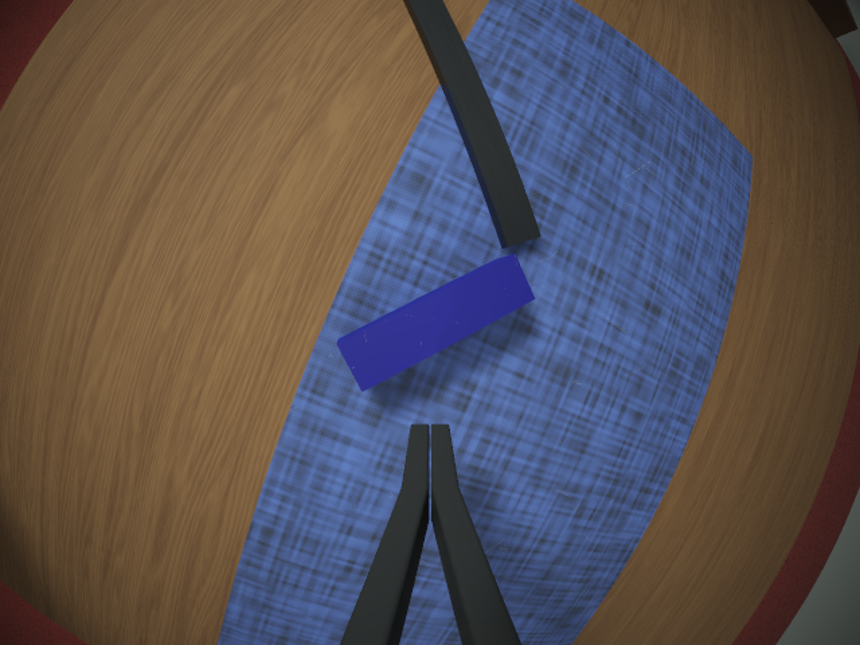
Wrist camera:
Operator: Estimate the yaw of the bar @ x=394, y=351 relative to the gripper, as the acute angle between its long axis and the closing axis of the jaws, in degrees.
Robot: 26°.
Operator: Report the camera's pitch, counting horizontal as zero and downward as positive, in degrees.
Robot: 78°.
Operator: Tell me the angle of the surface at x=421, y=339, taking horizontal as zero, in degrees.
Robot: 0°.
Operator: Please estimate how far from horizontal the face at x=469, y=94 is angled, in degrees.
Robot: 0°.
